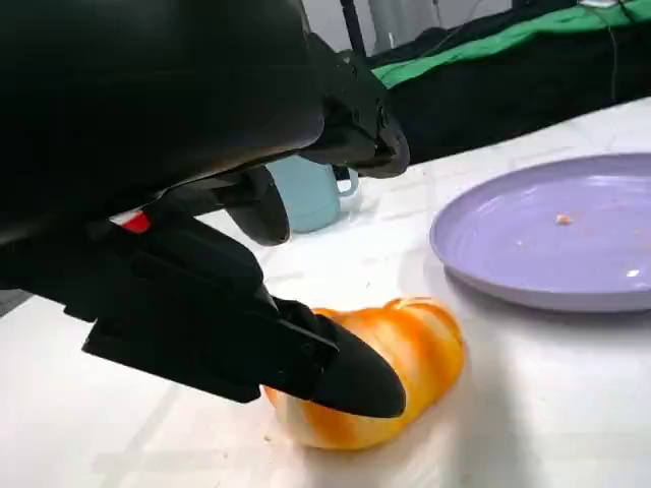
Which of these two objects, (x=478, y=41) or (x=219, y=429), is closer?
(x=219, y=429)

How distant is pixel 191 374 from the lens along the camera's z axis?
8.9 centimetres

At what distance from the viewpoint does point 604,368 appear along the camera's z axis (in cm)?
18.0

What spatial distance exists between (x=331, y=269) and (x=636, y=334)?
0.223 meters

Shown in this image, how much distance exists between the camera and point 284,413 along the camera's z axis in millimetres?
183

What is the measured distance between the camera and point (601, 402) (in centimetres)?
16.6

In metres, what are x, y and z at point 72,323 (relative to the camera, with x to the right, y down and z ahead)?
(-0.285, 0.087, 0.438)

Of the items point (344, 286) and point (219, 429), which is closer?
point (219, 429)

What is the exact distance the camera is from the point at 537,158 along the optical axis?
439 millimetres

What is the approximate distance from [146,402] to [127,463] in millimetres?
50

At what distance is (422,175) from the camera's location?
0.512 meters

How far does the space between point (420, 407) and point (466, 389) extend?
0.032 meters

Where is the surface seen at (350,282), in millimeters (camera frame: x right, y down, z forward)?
(16, 30, 327)

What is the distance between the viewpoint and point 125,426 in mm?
251

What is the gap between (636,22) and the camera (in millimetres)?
674

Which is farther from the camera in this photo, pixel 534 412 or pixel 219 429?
pixel 219 429

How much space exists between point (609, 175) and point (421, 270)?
169mm

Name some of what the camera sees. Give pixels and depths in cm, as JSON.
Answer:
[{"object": "bread", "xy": [427, 351], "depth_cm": 17.8}]
